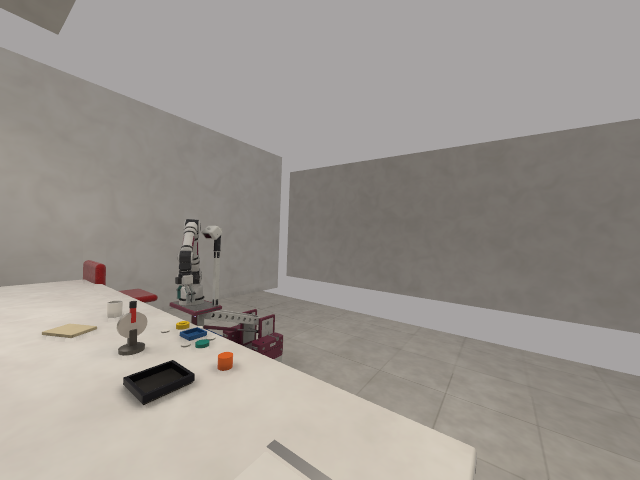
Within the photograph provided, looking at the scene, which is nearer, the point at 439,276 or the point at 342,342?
the point at 342,342

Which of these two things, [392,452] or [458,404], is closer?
[392,452]

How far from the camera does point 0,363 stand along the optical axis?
101.8 centimetres

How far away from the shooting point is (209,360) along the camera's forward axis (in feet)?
3.622

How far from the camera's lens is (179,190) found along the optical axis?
427.5cm

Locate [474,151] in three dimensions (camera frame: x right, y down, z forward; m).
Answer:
(3.142, -1.800, 5.170)

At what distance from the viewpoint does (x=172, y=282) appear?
4241 millimetres

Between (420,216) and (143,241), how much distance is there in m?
5.346

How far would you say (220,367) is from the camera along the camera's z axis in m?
1.026

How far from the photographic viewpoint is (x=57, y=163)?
10.153 ft

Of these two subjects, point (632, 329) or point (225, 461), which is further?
point (632, 329)

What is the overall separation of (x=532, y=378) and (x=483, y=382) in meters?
0.553

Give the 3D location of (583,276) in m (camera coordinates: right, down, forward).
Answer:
(4.403, 0.610, 4.248)

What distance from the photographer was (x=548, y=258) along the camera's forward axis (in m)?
4.503

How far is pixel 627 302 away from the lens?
3.965 m

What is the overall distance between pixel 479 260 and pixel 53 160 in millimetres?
6869

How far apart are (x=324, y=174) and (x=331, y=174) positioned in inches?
9.52

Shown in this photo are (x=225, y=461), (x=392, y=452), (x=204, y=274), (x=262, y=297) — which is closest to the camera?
(x=225, y=461)

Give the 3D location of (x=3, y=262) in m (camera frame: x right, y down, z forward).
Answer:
(-3.470, 0.247, 2.787)

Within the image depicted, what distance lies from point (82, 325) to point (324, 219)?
615.9 cm

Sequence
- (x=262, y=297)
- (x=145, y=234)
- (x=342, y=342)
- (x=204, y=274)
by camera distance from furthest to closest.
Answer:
(x=262, y=297) > (x=204, y=274) > (x=145, y=234) > (x=342, y=342)

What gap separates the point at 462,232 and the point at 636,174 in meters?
2.506

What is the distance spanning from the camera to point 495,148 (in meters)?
4.967
